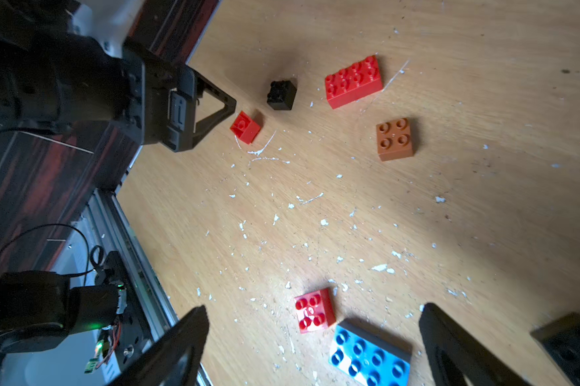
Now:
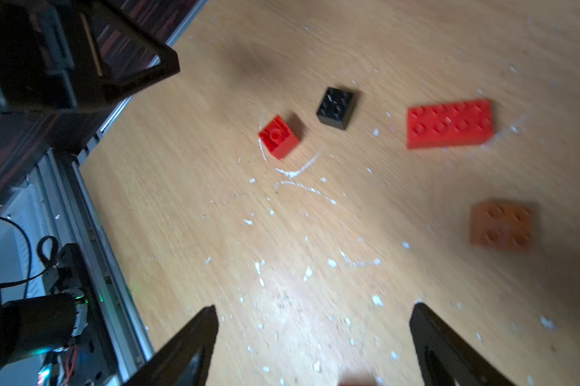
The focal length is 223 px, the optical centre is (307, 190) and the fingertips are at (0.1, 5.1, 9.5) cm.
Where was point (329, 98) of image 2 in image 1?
[273, 88]
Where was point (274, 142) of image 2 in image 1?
[241, 131]
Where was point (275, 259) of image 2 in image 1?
[253, 216]
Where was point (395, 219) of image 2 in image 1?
[330, 160]
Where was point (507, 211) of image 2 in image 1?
[392, 124]
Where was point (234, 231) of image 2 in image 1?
[223, 205]
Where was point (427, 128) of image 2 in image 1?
[337, 87]
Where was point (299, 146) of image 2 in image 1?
[261, 131]
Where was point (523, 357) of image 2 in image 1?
[427, 230]
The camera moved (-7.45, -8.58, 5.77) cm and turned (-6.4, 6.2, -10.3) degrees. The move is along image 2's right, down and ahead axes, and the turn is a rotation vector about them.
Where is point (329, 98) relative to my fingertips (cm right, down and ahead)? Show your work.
Match in image 1: (273, 88)
Lens distortion: small
Corrected for the turn = (273, 88) rotated by (6.4, -6.2, 10.3) degrees = (268, 47)
Shift in x = 268 - 329 = -61 px
Pixels from centre = 268 - 307 = -39 px
Depth = (focal length * move right - pixels from centre * move ahead) / shift = (223 * (-7.45) - (-39) * 5.77) / (-61) = (-1661.35 - (-225.03)) / (-61) = -1436.32 / (-61) = 23.5 cm
Right of the camera: about 2.3 cm
Down from the camera: about -9.1 cm
Offset = (right, down, depth) - fingertips = (2.3, -9.1, 23.5) - (0.1, 5.1, 9.5) = (2.2, -14.2, 14.0) cm
Is that point where the fingertips would close? no
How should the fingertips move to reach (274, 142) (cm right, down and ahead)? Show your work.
Match in image 1: (241, 131)
Lens distortion: small
Corrected for the turn = (241, 131) rotated by (6.4, -6.2, 10.3) degrees = (226, 87)
Shift in y = 87 - 142 = -55 px
Pixels from centre = 87 - 190 = -103 px
Depth = (focal length * move down - pixels from centre * move ahead) / shift = (223 * (-8.58) - (-103) * 5.77) / (-55) = (-1913.34 - (-594.31)) / (-55) = -1319.03 / (-55) = 24.0 cm
Right of the camera: about -3.6 cm
Down from the camera: about -4.8 cm
Offset = (right, down, depth) - fingertips = (-3.6, -4.8, 24.0) - (0.1, 5.1, 9.5) = (-3.7, -9.9, 14.5) cm
Is that point where the fingertips would close? no
